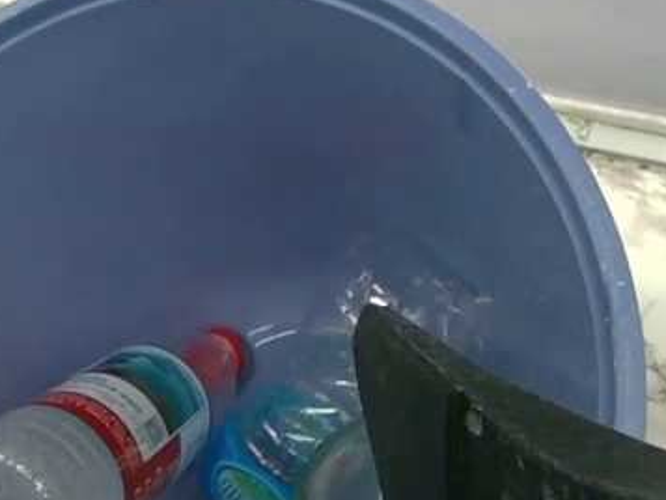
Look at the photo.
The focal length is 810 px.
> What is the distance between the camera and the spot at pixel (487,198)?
Its depth is about 23.9 centimetres.
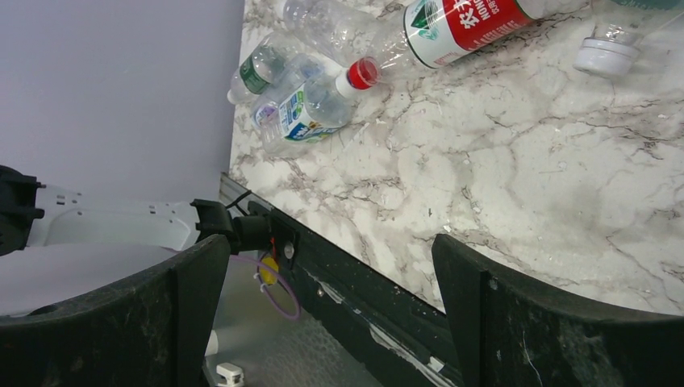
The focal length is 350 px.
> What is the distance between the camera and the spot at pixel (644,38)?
Its depth is about 22.5 centimetres.
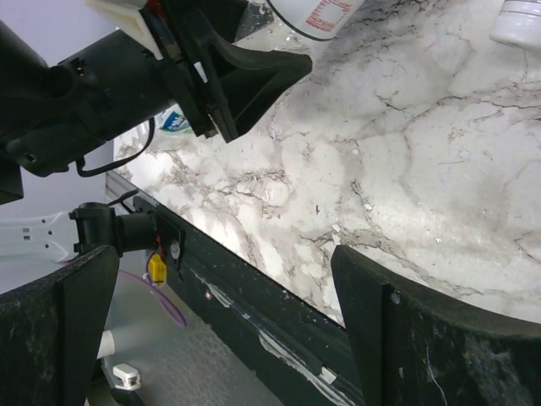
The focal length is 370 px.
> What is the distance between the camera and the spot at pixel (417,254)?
Its depth is about 27.3 centimetres.
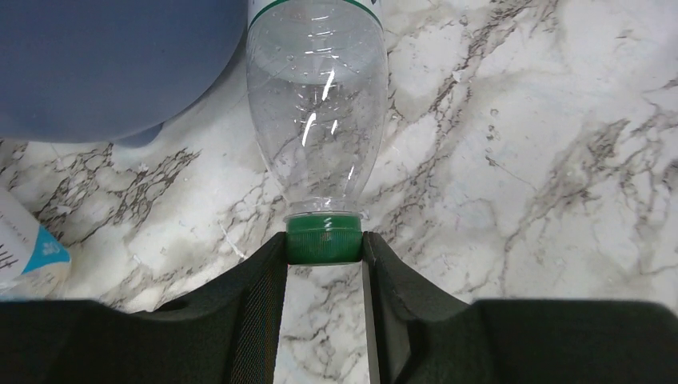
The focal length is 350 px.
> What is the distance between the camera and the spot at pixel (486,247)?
Its depth is about 23.6 centimetres.
